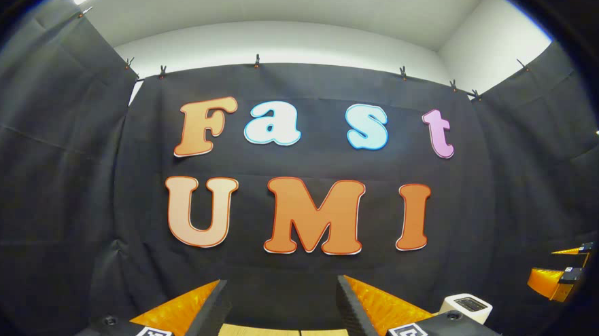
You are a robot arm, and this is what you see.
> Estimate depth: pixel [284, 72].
40.8 in
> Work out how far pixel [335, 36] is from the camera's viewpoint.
71.1 in
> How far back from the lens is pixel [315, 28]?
71.8 in
